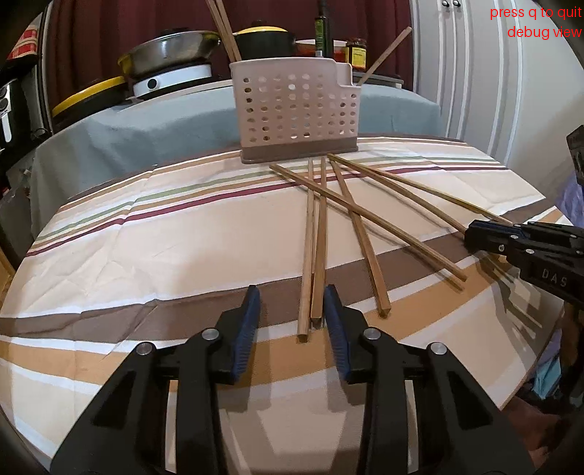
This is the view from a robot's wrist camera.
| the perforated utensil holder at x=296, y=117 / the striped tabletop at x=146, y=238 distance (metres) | 0.24 |
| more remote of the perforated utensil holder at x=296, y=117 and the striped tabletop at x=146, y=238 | perforated utensil holder |
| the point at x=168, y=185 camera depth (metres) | 0.27 |
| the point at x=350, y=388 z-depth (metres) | 0.09 |
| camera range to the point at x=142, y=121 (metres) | 0.38 |
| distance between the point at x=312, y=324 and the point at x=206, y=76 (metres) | 0.69 |
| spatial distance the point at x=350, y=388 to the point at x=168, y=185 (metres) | 0.30 |
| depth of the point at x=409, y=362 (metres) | 0.06 |
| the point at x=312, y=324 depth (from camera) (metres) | 0.12 |
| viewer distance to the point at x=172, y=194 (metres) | 0.25 |
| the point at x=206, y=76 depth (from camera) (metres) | 0.49 |
